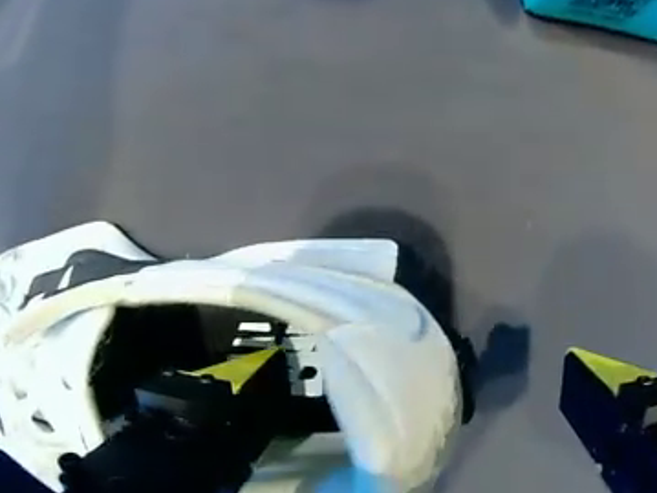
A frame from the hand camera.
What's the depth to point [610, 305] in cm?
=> The camera is 15.9 cm from point [610, 305].
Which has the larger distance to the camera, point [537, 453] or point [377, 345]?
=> The more distant is point [537, 453].
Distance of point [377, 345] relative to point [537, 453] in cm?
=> 15.7 cm
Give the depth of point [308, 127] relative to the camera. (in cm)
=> Its depth is about 17.8 cm.
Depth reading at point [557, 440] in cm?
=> I'd say 16.4 cm.
